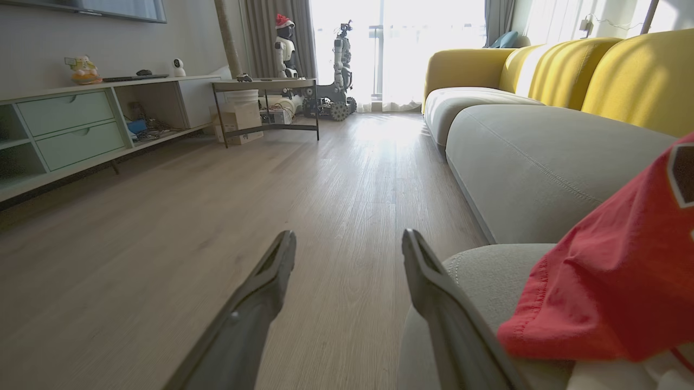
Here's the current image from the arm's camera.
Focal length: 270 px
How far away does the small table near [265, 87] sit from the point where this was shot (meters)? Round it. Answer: 1.94m
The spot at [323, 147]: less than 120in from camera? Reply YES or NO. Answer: YES
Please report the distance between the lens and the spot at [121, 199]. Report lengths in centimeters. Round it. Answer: 131cm
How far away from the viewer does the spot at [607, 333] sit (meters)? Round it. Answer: 0.15m
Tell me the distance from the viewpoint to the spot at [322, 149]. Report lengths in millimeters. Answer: 2023mm
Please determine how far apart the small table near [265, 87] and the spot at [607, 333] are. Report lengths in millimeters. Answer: 2115mm
